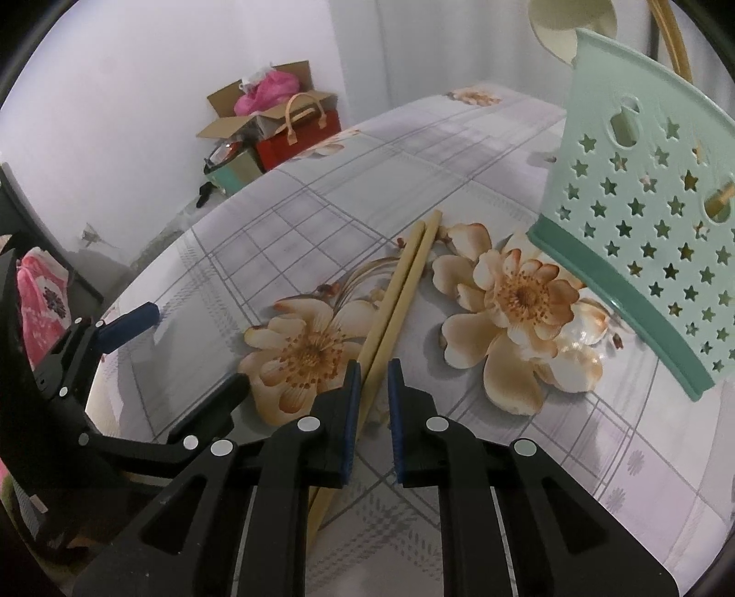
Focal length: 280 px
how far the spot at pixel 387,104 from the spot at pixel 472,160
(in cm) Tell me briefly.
The straight-line distance between the spot at pixel 387,104 and the spot at pixel 472,160 is 111.3cm.

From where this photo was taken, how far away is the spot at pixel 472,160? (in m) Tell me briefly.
The distance from the camera to the spot at pixel 472,160 is 0.201m.

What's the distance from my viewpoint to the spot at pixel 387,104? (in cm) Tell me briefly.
The range from the camera to the spot at pixel 387,104 is 101.8cm.

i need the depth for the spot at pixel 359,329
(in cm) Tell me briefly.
The range from the camera to the spot at pixel 359,329 is 13.1cm.

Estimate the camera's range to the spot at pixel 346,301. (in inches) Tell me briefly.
The spot at pixel 346,301 has a depth from the camera of 5.5in.

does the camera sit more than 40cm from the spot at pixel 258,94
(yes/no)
yes

